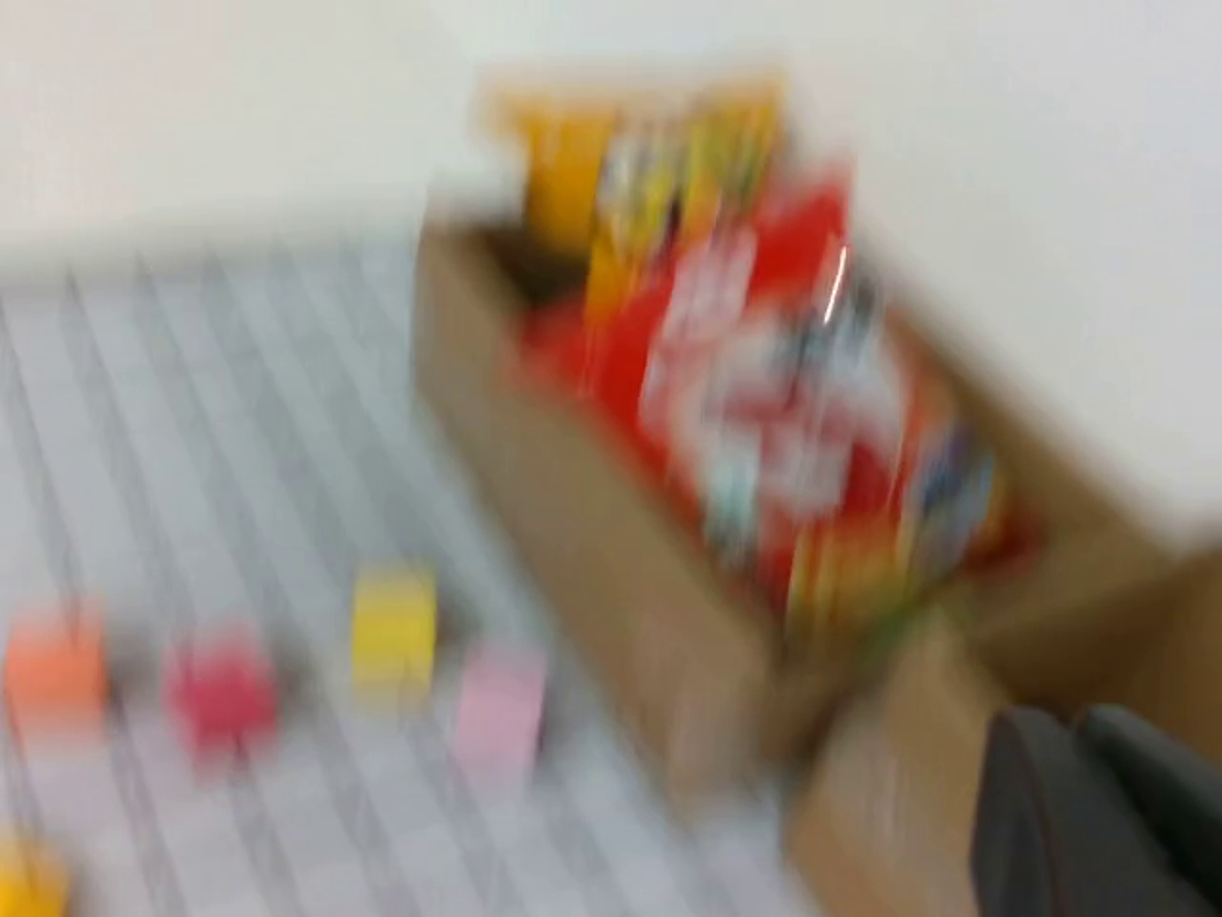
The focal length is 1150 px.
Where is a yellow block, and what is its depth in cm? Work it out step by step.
Pixel: (392, 602)
Edge pixels: (354, 627), (436, 631)
Size in pixels = sqrt((436 - 354)^2 + (631 - 627)^2) = 82 px
True size ≈ 3.7 cm
Depth = focal length * true size / size in pixels = 1150 * 3.7 / 82 = 51.9 cm
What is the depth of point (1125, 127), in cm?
55.0
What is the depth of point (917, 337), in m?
0.602
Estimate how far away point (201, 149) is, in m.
0.759
